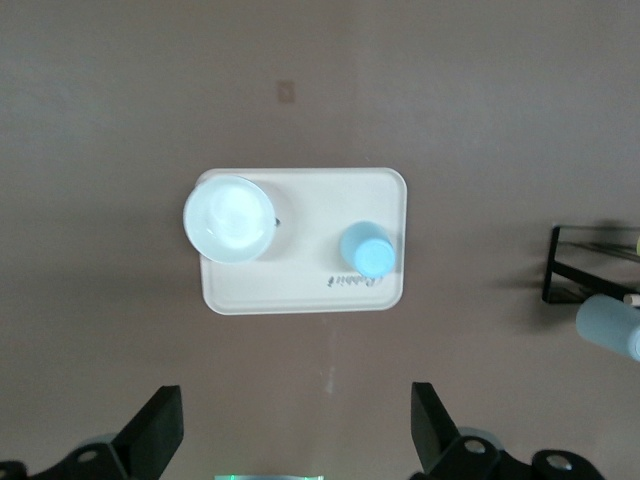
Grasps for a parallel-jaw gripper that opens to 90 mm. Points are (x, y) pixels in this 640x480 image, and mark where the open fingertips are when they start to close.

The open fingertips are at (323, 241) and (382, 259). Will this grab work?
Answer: No

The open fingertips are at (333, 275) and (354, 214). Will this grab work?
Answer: No

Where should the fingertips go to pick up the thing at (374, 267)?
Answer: [[344, 268], [389, 231]]

